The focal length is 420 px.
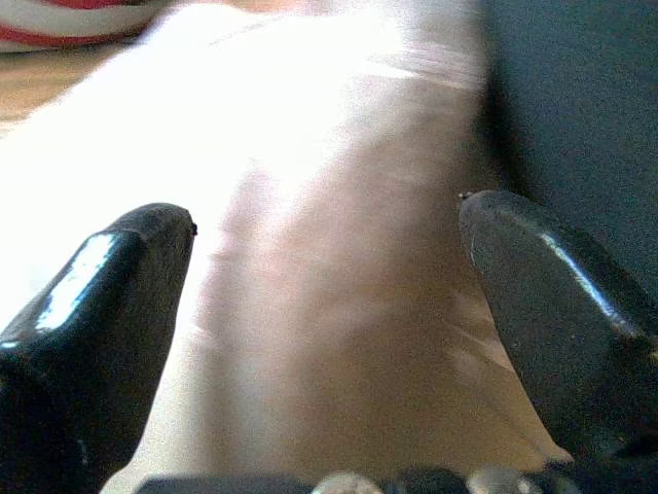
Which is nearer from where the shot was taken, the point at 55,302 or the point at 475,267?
the point at 55,302

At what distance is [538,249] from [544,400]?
0.027m

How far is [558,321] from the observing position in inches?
2.66

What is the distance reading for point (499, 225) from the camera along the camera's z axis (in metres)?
0.083

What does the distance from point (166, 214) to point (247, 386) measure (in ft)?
0.278

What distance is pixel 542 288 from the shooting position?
0.071m

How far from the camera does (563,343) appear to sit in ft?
0.218

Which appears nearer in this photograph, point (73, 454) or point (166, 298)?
point (73, 454)

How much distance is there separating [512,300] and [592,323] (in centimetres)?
1.9

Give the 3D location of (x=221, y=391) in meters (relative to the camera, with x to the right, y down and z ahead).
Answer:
(-0.037, 0.054, 0.148)

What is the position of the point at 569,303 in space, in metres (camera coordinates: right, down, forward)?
(0.039, 0.010, 0.065)

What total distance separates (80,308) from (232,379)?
10.1cm

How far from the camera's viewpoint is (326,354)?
162 mm

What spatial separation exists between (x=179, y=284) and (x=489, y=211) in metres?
0.069

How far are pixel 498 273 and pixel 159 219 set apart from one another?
0.070 m

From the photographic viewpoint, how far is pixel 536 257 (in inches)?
2.82

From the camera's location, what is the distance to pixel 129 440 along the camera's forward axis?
70 millimetres

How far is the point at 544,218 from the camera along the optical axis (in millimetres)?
75

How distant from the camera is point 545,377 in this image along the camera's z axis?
7.2 cm

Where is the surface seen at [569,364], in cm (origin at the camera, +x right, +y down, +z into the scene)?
(3.9, 2.0, 6.6)
